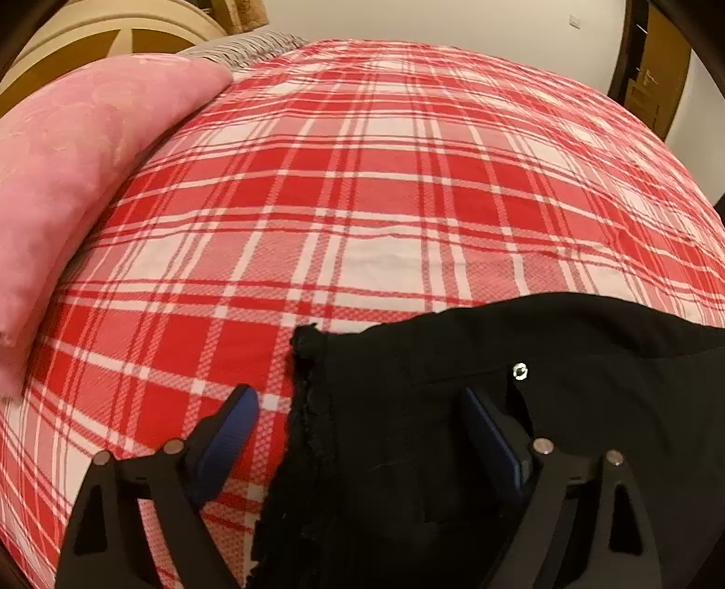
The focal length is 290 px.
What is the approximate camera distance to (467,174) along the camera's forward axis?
0.195 m

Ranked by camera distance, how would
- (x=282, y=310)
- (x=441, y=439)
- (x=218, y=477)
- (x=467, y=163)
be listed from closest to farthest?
(x=218, y=477) → (x=441, y=439) → (x=282, y=310) → (x=467, y=163)

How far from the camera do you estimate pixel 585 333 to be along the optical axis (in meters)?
0.117

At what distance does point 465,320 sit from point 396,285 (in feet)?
0.127

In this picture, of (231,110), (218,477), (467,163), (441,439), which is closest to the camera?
(218,477)

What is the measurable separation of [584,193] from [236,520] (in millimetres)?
344

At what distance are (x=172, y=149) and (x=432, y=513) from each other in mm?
394

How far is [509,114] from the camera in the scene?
0.280 metres

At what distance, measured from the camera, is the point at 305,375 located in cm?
11.6

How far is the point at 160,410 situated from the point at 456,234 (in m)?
0.190

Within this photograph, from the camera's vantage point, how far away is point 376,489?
8.9 centimetres

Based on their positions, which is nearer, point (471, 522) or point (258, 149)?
point (471, 522)

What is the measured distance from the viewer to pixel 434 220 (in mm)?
168

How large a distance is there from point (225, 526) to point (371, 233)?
168 millimetres

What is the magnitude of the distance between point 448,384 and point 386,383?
0.027m

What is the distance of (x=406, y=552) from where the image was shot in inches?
2.92

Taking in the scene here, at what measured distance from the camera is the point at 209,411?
0.107 m

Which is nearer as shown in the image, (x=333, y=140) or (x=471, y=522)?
(x=471, y=522)

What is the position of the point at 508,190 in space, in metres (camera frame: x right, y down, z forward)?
(0.111, -0.080, 0.186)

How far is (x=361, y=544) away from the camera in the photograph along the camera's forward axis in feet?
0.256

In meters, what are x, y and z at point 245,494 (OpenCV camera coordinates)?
(-0.048, 0.081, 0.088)

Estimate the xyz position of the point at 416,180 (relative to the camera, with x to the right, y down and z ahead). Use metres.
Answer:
(0.038, -0.081, 0.189)

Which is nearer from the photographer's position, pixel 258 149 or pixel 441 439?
pixel 441 439
